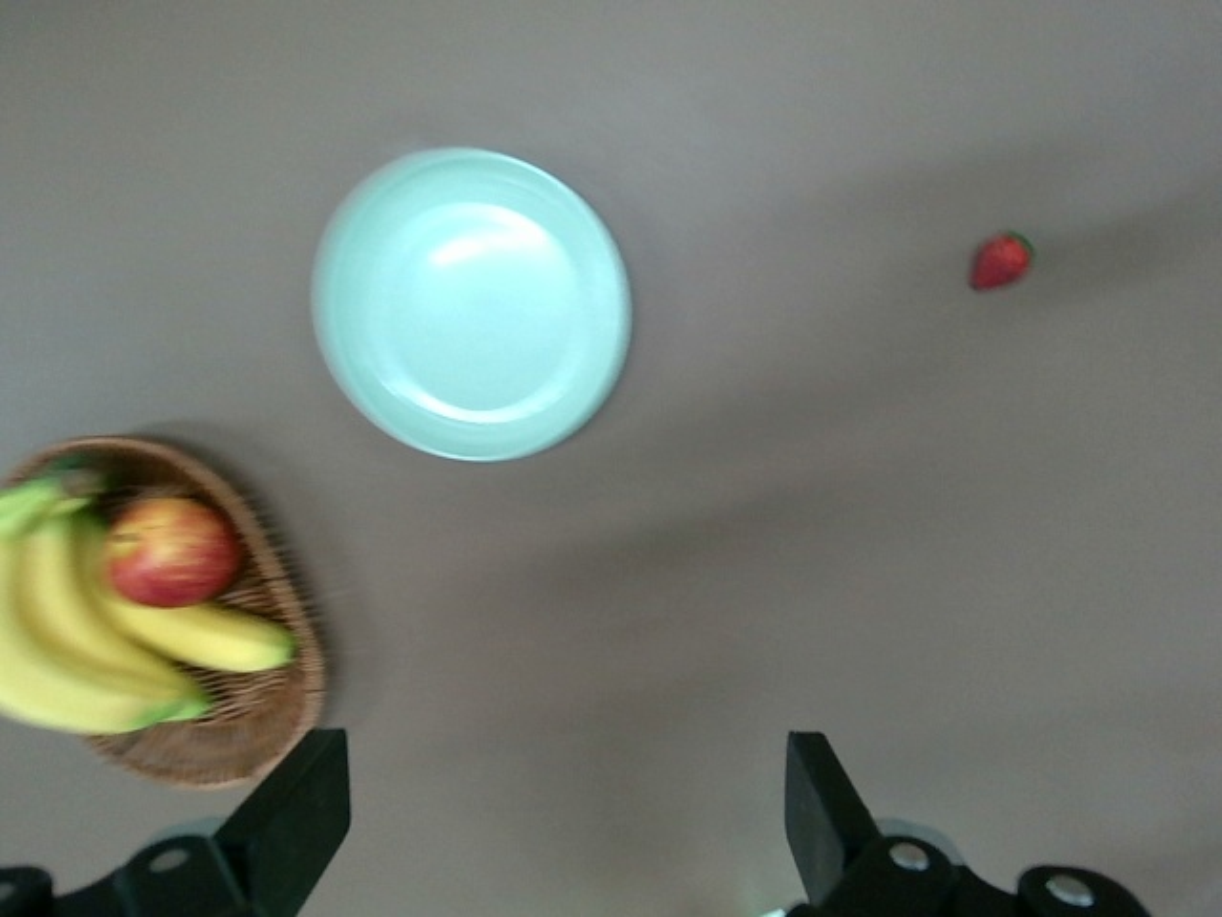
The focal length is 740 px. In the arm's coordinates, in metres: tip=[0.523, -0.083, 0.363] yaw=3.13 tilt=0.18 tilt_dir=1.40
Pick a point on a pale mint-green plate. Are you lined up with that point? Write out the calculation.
Pale mint-green plate: at (472, 310)
Going straight down, the gripper lands at: (616, 418)
Error right in the image: about -0.095 m
Error up in the image: about 0.076 m
Image right, in the arm's axes = (cos(yaw), sin(yaw)) = (cos(3.13), sin(3.13)) = (-1.000, 0.012)
Image up, in the arm's axes = (-sin(yaw), cos(yaw)) = (-0.012, -1.000)
Move = error right * image right + error up * image up = -0.095 * (-1.000, 0.012) + 0.076 * (-0.012, -1.000) = (0.094, -0.077) m
New position = tip + move = (0.523, -0.083) + (0.094, -0.077) = (0.617, -0.160) m
Distance to move = sqrt(0.094^2 + (-0.077)^2) = 0.122 m
Lined up (within 0.02 m)? 0.122 >= 0.02, so no
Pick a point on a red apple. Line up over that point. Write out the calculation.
Red apple: at (172, 549)
Going straight down, the gripper lands at: (616, 418)
Error right in the image: about -0.288 m
Error up in the image: about -0.068 m
Image right, in the arm's axes = (cos(yaw), sin(yaw)) = (cos(3.13), sin(3.13)) = (-1.000, 0.012)
Image up, in the arm's axes = (-sin(yaw), cos(yaw)) = (-0.012, -1.000)
Move = error right * image right + error up * image up = -0.288 * (-1.000, 0.012) + (-0.068) * (-0.012, -1.000) = (0.289, 0.065) m
New position = tip + move = (0.523, -0.083) + (0.289, 0.065) = (0.812, -0.018) m
Distance to move = sqrt(0.289^2 + 0.065^2) = 0.296 m
Lined up already (within 0.02 m)? 0.296 >= 0.02, so no
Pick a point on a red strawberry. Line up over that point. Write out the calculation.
Red strawberry: at (1003, 258)
Going straight down, the gripper lands at: (616, 418)
Error right in the image: about 0.250 m
Error up in the image: about 0.104 m
Image right, in the arm's axes = (cos(yaw), sin(yaw)) = (cos(3.13), sin(3.13)) = (-1.000, 0.012)
Image up, in the arm's axes = (-sin(yaw), cos(yaw)) = (-0.012, -1.000)
Move = error right * image right + error up * image up = 0.250 * (-1.000, 0.012) + 0.104 * (-0.012, -1.000) = (-0.251, -0.101) m
New position = tip + move = (0.523, -0.083) + (-0.251, -0.101) = (0.272, -0.184) m
Distance to move = sqrt((-0.251)^2 + (-0.101)^2) = 0.271 m
Lined up already (within 0.02 m)? 0.271 >= 0.02, so no
